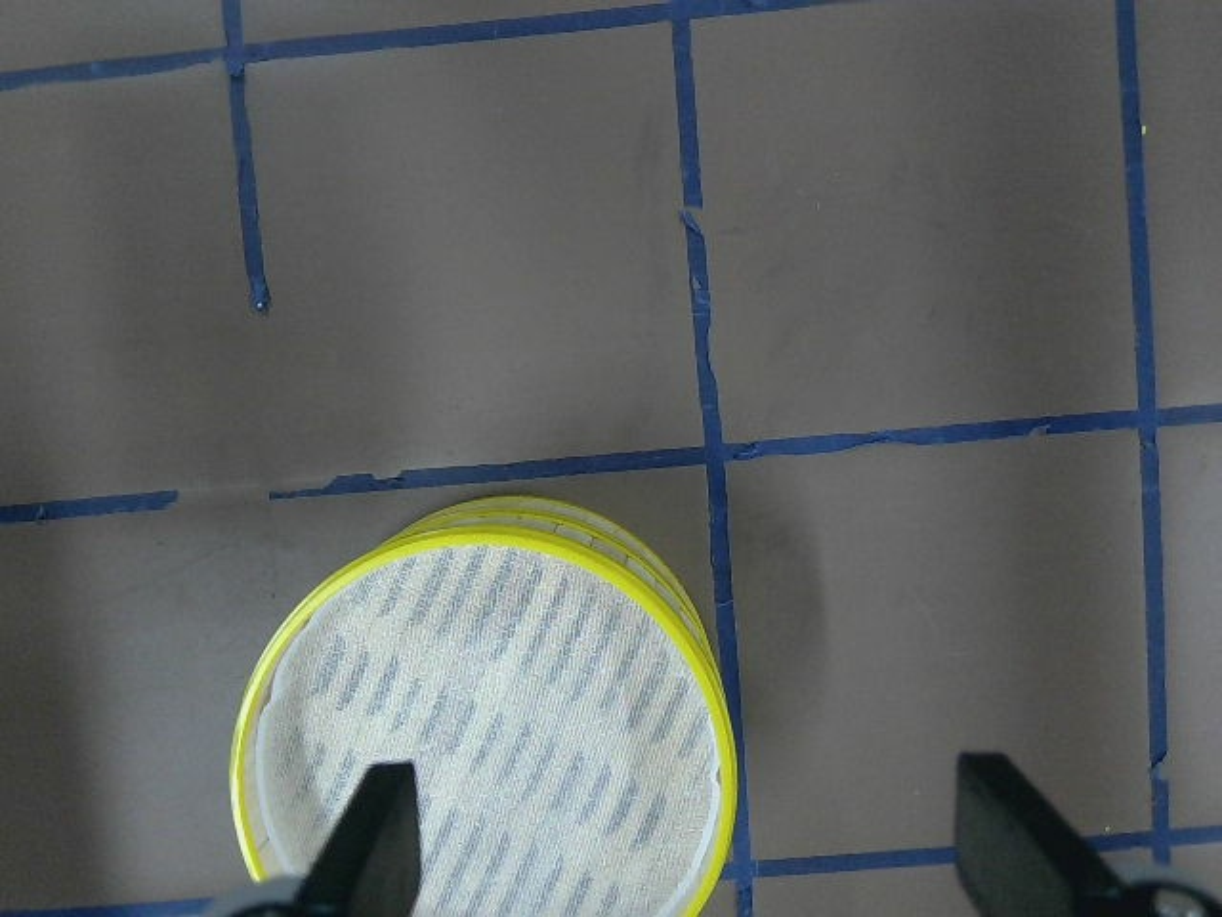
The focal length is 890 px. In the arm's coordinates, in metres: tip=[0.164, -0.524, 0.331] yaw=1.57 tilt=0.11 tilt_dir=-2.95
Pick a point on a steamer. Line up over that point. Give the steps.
Steamer: at (487, 755)
Where the gripper would land: (656, 592)
Gap right in the image ~ -0.080 m
Gap up in the image ~ -0.081 m
Image right, in the arm's axes = (cos(yaw), sin(yaw)) = (cos(1.57), sin(1.57)) = (0.001, 1.000)
Image up, in the arm's axes = (-sin(yaw), cos(yaw)) = (-1.000, 0.001)
Move = gap right * image right + gap up * image up = -0.080 * (0.001, 1.000) + (-0.081) * (-1.000, 0.001) = (0.081, -0.080) m
New position = tip + move = (0.164, -0.524) + (0.081, -0.080) = (0.245, -0.604) m
Length of the move = sqrt(0.081**2 + (-0.080)**2) = 0.114 m
Lined up before the move (within 0.02 m)? 0.114 >= 0.02, so no
